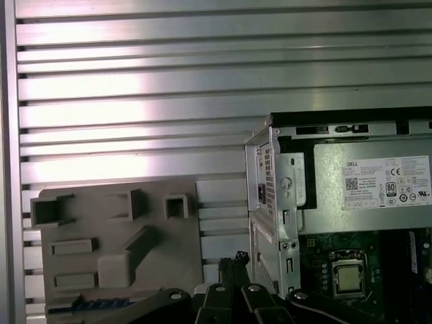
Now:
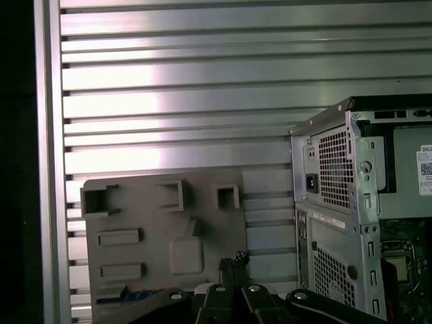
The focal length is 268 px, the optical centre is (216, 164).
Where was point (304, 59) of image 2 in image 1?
[260, 68]
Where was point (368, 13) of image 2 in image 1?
[325, 22]
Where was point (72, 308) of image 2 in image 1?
[28, 318]
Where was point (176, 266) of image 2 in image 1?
[103, 281]
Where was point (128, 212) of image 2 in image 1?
[83, 221]
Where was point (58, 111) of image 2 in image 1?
[14, 121]
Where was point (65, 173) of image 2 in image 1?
[21, 183]
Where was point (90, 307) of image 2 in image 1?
[44, 316]
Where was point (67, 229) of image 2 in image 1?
[23, 239]
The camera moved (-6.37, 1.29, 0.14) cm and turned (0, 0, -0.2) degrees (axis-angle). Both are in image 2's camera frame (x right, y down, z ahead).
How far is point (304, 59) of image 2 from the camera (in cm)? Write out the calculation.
Match in image 1: (260, 68)
Lens distortion: small
Corrected for the turn = (260, 68) rotated by (0, 0, 0.2) degrees = (260, 68)
Parallax in x = 260 - 304 = -44 px
Pixels from centre = 260 - 216 = 44 px
Depth = (focal length * move right - pixels from centre * move ahead) / parallax = (268 * (-6.37) - 44 * 0.14) / (-44) = (-1707.16 - 6.16) / (-44) = -1713.32 / (-44) = 38.9 cm
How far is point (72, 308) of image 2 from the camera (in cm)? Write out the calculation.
Match in image 1: (28, 318)
Lens distortion: small
Corrected for the turn = (28, 318) rotated by (0, 0, 0.2) degrees = (27, 317)
Parallax in x = 27 - 72 = -45 px
Pixels from centre = 27 - 216 = -189 px
Depth = (focal length * move right - pixels from centre * move ahead) / parallax = (268 * (-6.37) - (-189) * 0.14) / (-45) = (-1707.16 - (-26.46)) / (-45) = -1680.7 / (-45) = 37.3 cm
